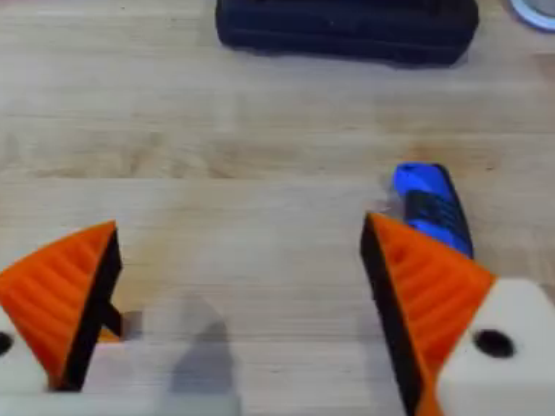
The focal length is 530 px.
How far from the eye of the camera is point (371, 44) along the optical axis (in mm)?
488

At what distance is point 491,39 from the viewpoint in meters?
0.538

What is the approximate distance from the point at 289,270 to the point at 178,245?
9.1cm

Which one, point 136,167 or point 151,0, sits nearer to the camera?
point 136,167

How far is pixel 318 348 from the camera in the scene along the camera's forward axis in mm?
404

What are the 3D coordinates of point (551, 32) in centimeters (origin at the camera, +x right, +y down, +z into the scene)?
(26.9, -17.4, 54.7)

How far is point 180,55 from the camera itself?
50.2 cm

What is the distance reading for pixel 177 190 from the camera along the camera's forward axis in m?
0.446

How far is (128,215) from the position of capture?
17.03 inches

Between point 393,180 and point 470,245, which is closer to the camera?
point 470,245

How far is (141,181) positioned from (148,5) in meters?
0.201

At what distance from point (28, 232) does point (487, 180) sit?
391 mm

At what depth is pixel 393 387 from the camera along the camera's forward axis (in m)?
0.398

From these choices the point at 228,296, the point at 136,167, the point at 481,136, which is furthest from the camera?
the point at 481,136

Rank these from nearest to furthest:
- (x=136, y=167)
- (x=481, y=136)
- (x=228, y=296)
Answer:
(x=228, y=296) → (x=136, y=167) → (x=481, y=136)

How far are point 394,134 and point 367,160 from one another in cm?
3.8

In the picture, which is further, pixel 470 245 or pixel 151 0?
pixel 151 0

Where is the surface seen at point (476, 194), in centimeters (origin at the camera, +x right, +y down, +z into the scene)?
(16.7, -1.1, 46.7)

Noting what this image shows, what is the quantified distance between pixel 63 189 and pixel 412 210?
288 mm

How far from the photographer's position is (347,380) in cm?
39.7

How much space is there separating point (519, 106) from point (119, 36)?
0.384 metres

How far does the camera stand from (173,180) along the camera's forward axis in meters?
0.449

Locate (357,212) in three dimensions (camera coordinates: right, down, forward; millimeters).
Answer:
(66, 4, 452)
